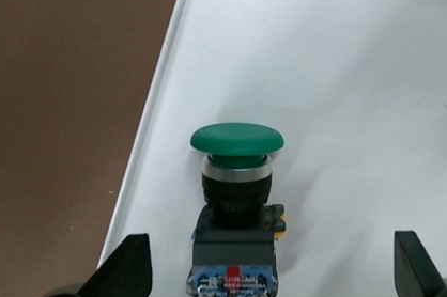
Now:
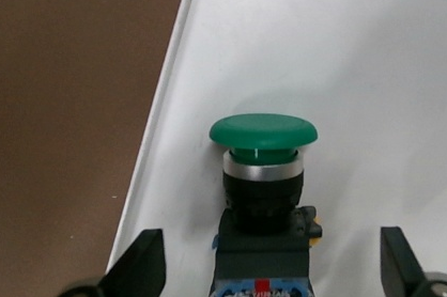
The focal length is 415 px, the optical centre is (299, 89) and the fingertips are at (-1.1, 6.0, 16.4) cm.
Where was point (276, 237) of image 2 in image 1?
[246, 230]
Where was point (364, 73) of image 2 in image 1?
[330, 88]
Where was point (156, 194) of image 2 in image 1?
[145, 192]
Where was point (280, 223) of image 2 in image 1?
[250, 219]
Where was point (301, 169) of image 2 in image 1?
[269, 172]
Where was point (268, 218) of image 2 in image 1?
[239, 214]
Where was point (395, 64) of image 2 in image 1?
[359, 82]
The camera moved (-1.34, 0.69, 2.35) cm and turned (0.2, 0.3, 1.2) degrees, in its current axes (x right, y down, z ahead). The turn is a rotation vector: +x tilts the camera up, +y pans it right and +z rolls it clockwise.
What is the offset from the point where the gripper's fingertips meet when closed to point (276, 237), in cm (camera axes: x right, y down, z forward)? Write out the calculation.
Match in image 1: (246, 230)
Lens distortion: small
Corrected for the turn = (246, 230) rotated by (-0.2, -0.3, -1.2) degrees = (247, 233)
Shift in x = 247 - 276 = -29 px
Pixels from centre = 247 - 299 = -52 px
Depth = (focal length * move right - pixels from centre * move ahead) / shift = (415 * (-1.34) - (-52) * 2.35) / (-29) = (-556.1 - (-122.2)) / (-29) = -433.9 / (-29) = 15.0 cm
Right of the camera = (x - centre x) * depth / focal length = (276 - 299) * 15.0 / 415 = -0.8 cm
Down from the camera = (y - centre y) * depth / focal length = (237 - 89) * 15.0 / 415 = 5.3 cm
Offset = (right, down, depth) - fingertips = (-0.8, 5.3, 15.0) - (-1.1, 6.0, 16.4) = (0.3, -0.7, -1.4) cm
Would closing now pinch that exact spot? yes
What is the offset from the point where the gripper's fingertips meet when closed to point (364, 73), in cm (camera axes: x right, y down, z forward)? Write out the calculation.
Match in image 1: (330, 88)
Lens distortion: small
Corrected for the turn = (330, 88) rotated by (-0.2, -0.3, -1.2) degrees = (328, 89)
Shift in x = 328 - 364 = -36 px
Pixels from centre = 328 - 299 = 29 px
Depth = (focal length * move right - pixels from centre * move ahead) / shift = (415 * (-1.34) - 29 * 2.35) / (-36) = (-556.1 - 68.15) / (-36) = -624.25 / (-36) = 17.3 cm
Right of the camera = (x - centre x) * depth / focal length = (364 - 299) * 17.3 / 415 = 2.7 cm
Down from the camera = (y - centre y) * depth / focal length = (73 - 89) * 17.3 / 415 = -0.7 cm
Offset = (right, down, depth) - fingertips = (2.7, -0.7, 17.3) - (-1.1, 6.0, 16.4) = (3.8, -6.7, 0.9) cm
Would closing now pinch that exact spot? no
